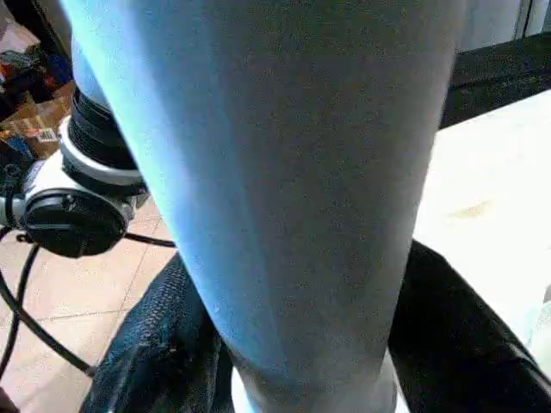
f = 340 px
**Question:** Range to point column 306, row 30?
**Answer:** 30 mm

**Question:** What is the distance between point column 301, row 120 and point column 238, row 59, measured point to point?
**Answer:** 8 mm

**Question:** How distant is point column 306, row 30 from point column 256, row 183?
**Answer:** 17 mm

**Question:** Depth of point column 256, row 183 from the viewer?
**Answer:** 39 mm

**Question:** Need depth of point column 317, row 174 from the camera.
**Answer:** 38 mm

